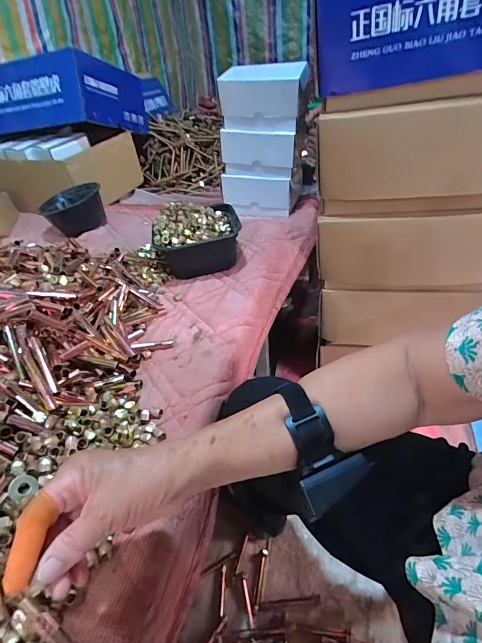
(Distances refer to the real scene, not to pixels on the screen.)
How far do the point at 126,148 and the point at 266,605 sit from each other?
117.3 cm

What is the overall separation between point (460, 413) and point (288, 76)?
75.8cm

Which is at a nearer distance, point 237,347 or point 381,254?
point 237,347

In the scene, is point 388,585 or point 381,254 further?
point 381,254

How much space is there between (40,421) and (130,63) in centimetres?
172.5

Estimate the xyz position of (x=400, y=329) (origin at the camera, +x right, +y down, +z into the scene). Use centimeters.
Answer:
(37.6, 2.1, 85.9)

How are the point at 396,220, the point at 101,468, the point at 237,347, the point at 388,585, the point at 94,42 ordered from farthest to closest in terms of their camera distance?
the point at 94,42, the point at 396,220, the point at 237,347, the point at 388,585, the point at 101,468

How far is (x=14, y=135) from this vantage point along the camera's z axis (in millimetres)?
1043

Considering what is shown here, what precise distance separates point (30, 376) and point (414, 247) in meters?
0.67

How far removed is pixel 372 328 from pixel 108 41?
1.54 meters

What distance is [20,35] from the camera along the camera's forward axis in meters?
1.14

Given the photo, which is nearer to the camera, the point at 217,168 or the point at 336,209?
the point at 336,209

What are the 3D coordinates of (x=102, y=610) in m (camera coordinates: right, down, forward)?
(-0.117, 0.245, 0.304)

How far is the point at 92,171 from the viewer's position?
101.2cm

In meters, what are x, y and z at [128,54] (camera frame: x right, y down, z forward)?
(-0.473, -1.121, 1.605)

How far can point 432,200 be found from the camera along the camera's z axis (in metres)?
0.69

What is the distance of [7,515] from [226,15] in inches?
95.86

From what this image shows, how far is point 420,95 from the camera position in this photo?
2.110 feet

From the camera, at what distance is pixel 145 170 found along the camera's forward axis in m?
1.19

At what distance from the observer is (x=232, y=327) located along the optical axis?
0.57 meters

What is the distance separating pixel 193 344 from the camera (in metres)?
0.55

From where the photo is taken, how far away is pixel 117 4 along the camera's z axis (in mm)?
1518

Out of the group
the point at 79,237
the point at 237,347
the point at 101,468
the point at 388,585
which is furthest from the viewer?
the point at 79,237
